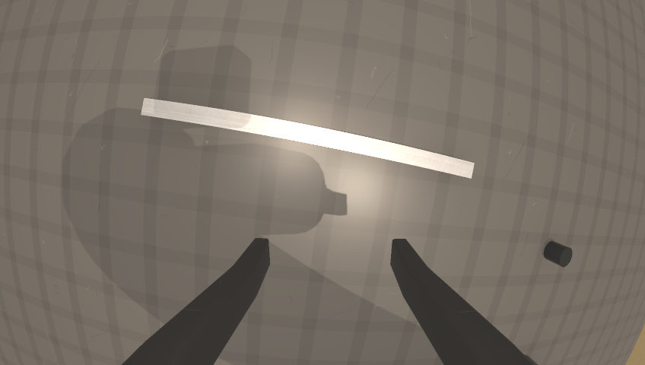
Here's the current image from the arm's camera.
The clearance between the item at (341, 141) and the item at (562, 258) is 11.4 cm.
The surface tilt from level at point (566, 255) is 1°.
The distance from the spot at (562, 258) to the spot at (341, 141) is 20.5 cm.
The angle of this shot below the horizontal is 81°.
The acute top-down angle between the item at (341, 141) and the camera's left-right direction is 11°.
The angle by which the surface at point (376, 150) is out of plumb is 90°.
